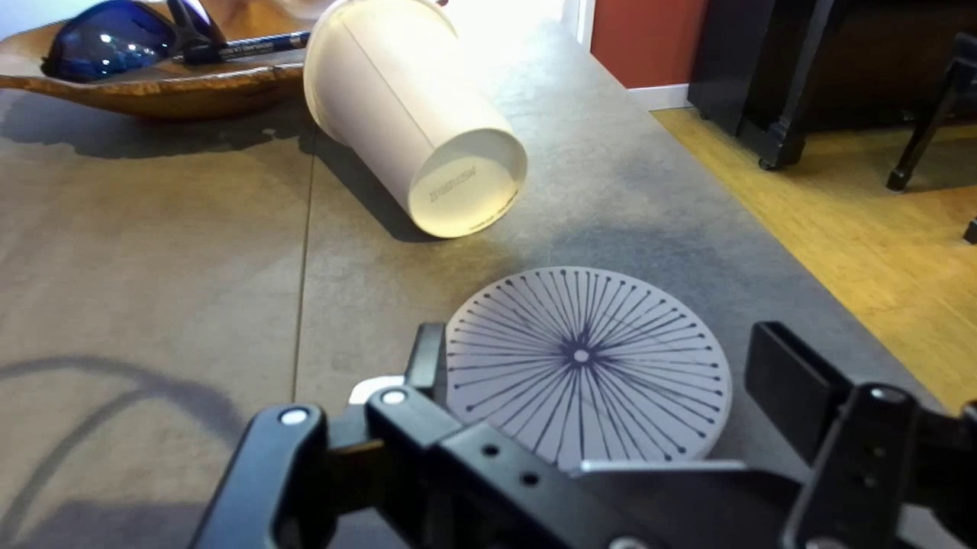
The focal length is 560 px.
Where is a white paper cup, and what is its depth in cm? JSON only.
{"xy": [407, 107], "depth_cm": 23.9}
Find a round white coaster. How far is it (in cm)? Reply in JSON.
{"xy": [582, 367], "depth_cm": 19.5}
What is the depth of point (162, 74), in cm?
35.6
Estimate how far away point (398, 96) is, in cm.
24.3
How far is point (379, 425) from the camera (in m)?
0.110
